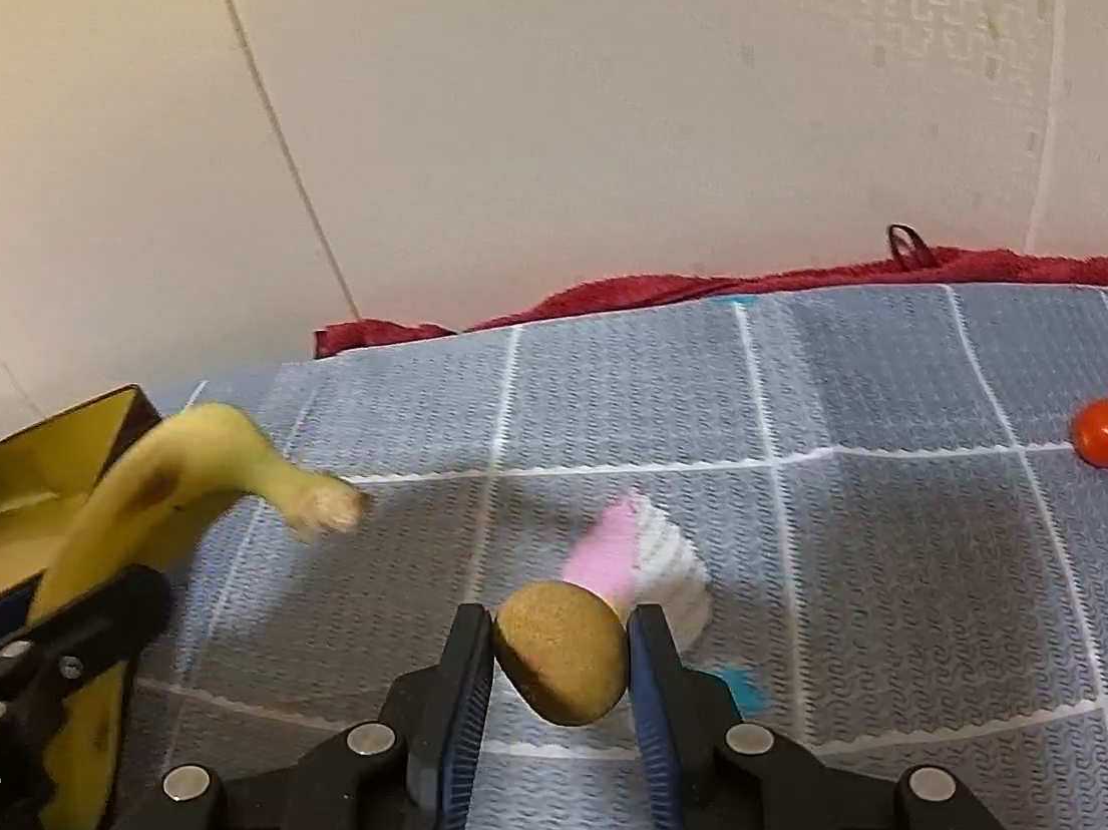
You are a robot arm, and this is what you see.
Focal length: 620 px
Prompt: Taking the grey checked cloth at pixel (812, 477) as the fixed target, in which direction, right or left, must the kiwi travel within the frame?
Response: right

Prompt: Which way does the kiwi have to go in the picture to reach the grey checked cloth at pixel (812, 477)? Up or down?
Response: up

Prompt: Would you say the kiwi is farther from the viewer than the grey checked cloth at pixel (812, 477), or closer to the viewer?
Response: closer

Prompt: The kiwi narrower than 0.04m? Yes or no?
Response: yes

